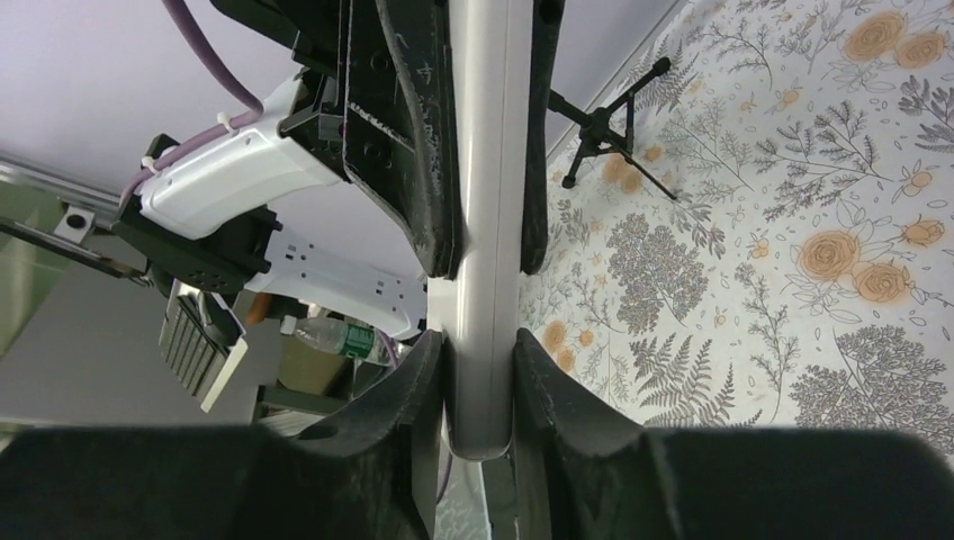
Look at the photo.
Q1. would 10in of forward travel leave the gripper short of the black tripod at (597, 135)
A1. yes

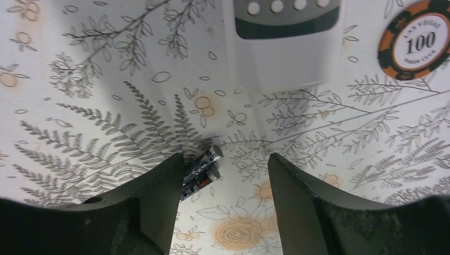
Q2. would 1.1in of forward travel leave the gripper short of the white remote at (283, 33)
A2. no

